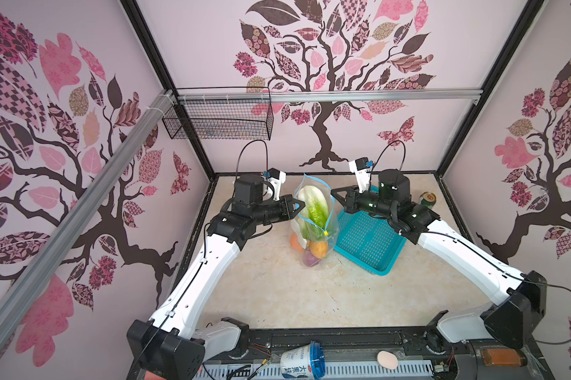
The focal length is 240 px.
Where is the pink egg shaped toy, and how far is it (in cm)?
(388, 360), 71.7 cm
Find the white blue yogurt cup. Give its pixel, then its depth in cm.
(309, 360), 65.4 cm
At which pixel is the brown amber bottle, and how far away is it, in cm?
(490, 356), 69.7 cm
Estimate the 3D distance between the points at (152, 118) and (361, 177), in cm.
70.0
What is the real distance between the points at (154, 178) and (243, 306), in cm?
54.8
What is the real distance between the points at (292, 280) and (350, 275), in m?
0.216
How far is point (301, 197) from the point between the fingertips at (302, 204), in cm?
4.6
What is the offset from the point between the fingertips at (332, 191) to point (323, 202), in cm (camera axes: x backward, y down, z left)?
-4.5, 3.3, 2.6
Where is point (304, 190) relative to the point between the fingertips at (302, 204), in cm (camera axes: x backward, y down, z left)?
-5.2, -4.3, -0.2
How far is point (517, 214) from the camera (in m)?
0.813
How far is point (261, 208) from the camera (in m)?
0.602
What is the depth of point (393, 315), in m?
0.818
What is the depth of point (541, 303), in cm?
43.6
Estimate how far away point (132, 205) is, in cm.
75.2
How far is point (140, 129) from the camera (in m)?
0.744
